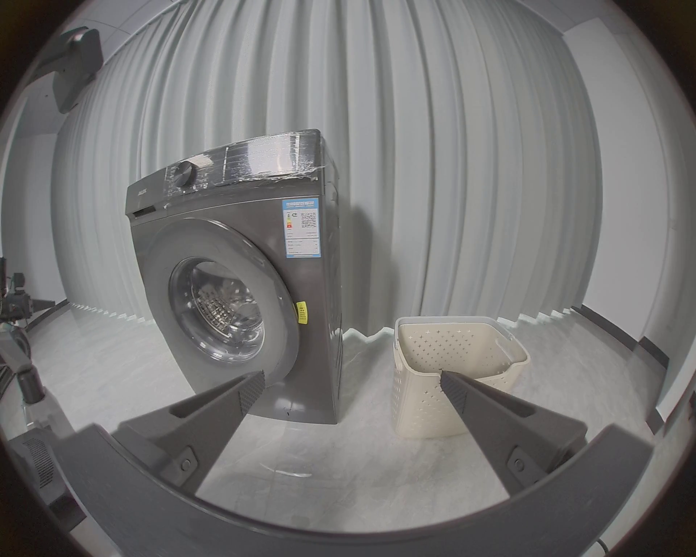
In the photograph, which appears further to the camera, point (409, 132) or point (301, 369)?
point (409, 132)

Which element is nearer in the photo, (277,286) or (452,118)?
(277,286)

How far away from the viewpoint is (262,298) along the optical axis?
38.8 centimetres

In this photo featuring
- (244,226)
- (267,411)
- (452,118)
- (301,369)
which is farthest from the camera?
(452,118)

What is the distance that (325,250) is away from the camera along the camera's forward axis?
1.153 feet

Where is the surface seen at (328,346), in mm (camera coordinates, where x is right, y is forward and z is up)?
(-44, 426, -161)

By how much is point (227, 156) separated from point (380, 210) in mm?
680

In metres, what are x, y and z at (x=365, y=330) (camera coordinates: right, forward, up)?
(0.100, 1.047, -0.301)

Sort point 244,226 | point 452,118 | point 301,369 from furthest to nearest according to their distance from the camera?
1. point 452,118
2. point 301,369
3. point 244,226

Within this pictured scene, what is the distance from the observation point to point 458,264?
3.082ft

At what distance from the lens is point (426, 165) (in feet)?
2.489

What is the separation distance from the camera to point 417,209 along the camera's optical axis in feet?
2.774

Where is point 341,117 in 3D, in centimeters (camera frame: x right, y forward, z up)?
(-2.7, 67.4, 70.8)

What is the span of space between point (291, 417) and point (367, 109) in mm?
1270

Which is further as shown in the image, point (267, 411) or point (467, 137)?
point (467, 137)

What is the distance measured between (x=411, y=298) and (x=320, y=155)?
34.68 inches

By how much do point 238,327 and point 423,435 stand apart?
693 millimetres

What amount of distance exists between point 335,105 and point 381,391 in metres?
1.247

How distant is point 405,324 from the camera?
60.5 centimetres

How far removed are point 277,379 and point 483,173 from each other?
1244 millimetres

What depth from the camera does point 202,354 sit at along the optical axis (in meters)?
0.471

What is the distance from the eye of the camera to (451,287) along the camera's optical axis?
96.6 cm

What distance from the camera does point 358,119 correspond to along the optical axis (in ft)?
2.258
